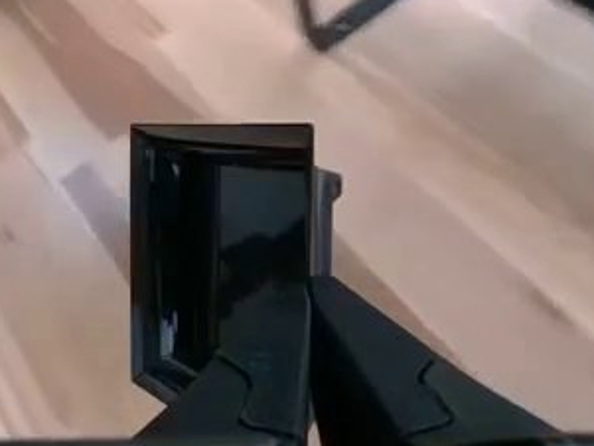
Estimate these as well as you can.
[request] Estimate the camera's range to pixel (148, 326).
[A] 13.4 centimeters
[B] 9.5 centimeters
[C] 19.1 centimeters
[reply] [A] 13.4 centimeters
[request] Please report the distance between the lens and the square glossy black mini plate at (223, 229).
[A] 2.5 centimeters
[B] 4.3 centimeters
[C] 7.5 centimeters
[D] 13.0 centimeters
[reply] [D] 13.0 centimeters
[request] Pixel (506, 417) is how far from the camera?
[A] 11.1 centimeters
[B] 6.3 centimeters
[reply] [B] 6.3 centimeters
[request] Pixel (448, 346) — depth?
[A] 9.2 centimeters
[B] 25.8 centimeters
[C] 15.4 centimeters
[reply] [B] 25.8 centimeters
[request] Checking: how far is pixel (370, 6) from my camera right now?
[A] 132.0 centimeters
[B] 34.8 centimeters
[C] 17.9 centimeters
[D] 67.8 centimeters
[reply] [B] 34.8 centimeters
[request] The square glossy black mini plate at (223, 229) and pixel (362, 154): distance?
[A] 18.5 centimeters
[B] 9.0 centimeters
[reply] [A] 18.5 centimeters
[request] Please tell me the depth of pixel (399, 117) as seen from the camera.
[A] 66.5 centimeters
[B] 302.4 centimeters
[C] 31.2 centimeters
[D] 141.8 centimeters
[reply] [C] 31.2 centimeters
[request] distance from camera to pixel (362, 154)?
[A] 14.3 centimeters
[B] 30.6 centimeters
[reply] [B] 30.6 centimeters
